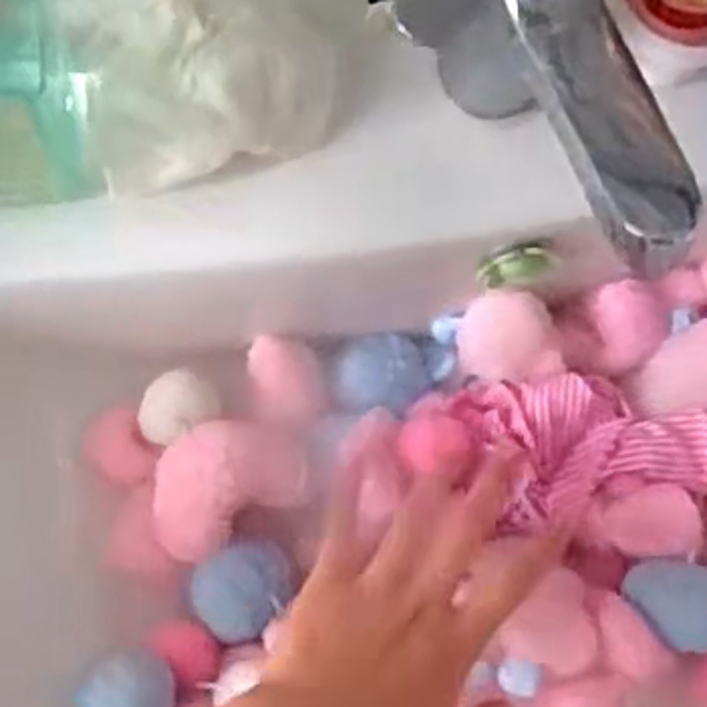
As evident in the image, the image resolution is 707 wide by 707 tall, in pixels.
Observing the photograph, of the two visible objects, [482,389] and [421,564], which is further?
[482,389]

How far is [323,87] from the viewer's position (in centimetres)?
49.3

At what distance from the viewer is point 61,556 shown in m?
0.498

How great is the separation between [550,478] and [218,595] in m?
0.168

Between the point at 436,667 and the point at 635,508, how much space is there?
0.161 m

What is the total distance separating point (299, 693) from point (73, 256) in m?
0.254

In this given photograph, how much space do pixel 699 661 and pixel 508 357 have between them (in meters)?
0.166

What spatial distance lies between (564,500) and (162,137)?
0.827ft

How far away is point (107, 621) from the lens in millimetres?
497

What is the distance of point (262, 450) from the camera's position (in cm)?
52.7

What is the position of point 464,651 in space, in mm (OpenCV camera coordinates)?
(42, 115, 433)

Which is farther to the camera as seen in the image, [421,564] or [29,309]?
[29,309]

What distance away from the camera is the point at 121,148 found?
0.465m

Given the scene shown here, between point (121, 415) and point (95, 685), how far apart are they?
0.134 metres

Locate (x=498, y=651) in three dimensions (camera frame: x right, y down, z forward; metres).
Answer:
(0.067, 0.139, 0.522)

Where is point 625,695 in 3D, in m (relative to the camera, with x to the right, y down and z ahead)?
(0.123, 0.157, 0.518)

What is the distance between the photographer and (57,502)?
0.507 m

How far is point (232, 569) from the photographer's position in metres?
0.514

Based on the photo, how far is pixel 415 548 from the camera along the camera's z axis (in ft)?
1.501

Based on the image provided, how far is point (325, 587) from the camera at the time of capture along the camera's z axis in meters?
0.446
